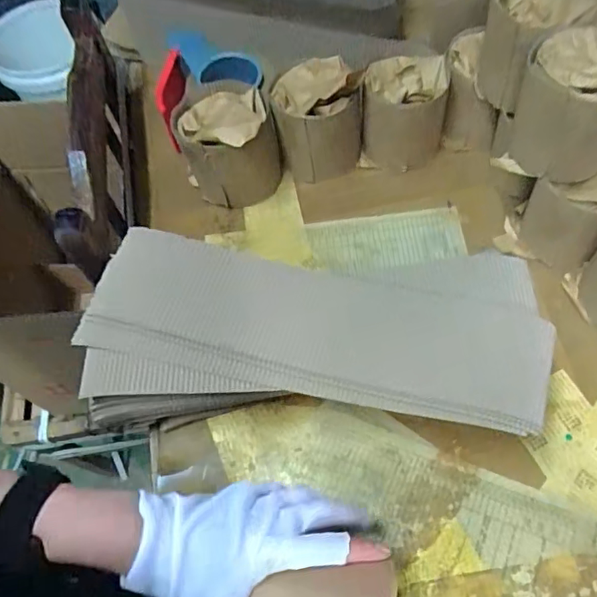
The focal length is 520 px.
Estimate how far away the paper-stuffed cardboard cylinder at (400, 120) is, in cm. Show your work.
Endpoints: (406, 56), (406, 171)
Physical size ≈ 13.6 cm
Apparent size = 171 − 56 = 115 px
Distance from the camera = focal length × physical size ÷ apparent size = 520 × 13.6 ÷ 115 = 61.5 cm
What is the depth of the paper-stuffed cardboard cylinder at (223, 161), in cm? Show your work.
Endpoints: (228, 81), (228, 209)
Physical size ≈ 15.0 cm
Apparent size = 209 − 81 = 128 px
Distance from the camera = focal length × physical size ÷ apparent size = 520 × 15.0 ÷ 128 = 60.9 cm
